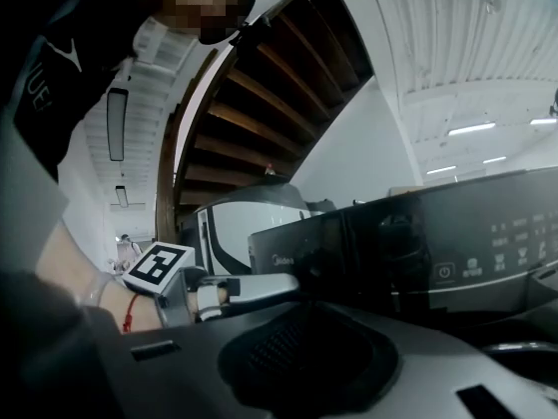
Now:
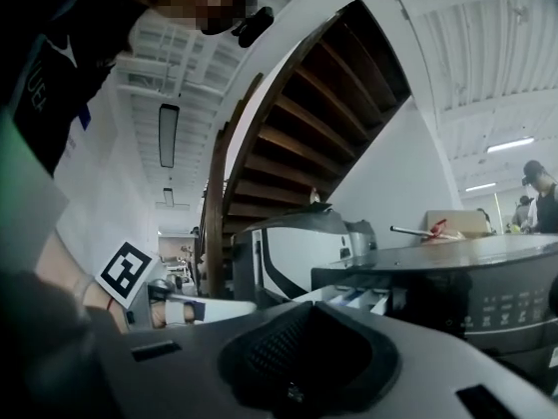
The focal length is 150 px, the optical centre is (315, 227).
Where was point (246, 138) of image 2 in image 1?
[195, 116]
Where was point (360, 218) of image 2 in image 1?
[323, 198]
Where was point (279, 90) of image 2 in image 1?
[231, 63]
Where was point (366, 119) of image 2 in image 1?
[327, 98]
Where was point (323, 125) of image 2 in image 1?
[281, 102]
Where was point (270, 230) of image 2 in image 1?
[215, 208]
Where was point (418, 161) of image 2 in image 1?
[380, 140]
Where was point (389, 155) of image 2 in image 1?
[350, 134]
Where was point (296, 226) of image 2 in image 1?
[245, 199]
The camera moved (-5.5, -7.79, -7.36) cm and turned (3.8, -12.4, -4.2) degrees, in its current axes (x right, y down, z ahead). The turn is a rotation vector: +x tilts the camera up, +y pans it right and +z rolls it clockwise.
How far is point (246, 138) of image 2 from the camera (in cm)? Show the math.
Same point in image 1: (195, 116)
Lens distortion: too large to triangulate
Depth by eye ≈ 107.3 cm
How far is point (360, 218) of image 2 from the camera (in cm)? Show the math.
Same point in image 1: (323, 198)
Lens distortion: small
Corrected for the turn = (323, 198) rotated by (-3.8, 12.4, 4.2) degrees = (358, 209)
Parallax in y = 209 - 218 = -9 px, too small to triangulate
Depth by eye ≈ 180.4 cm
